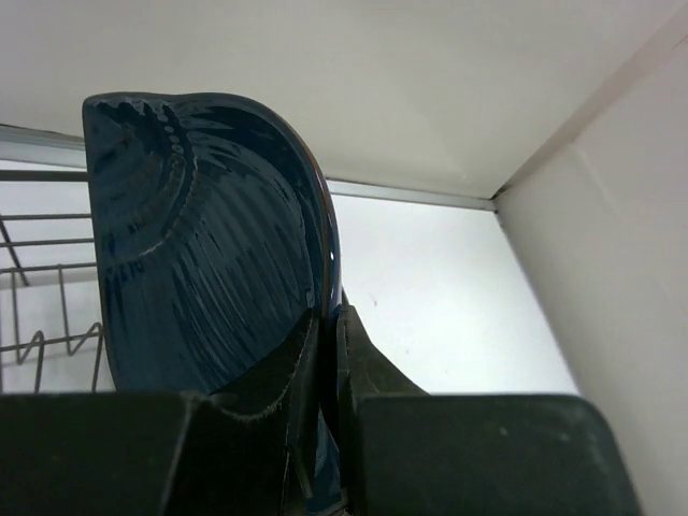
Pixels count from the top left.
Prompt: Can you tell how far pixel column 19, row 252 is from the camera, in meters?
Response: About 0.345 m.

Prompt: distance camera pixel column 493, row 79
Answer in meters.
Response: It's roughly 0.515 m from the lens.

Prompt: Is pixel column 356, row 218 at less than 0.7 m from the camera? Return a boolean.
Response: True

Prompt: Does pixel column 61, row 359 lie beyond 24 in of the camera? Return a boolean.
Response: False

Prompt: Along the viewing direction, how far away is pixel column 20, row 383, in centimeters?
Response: Looks like 30.2 cm.

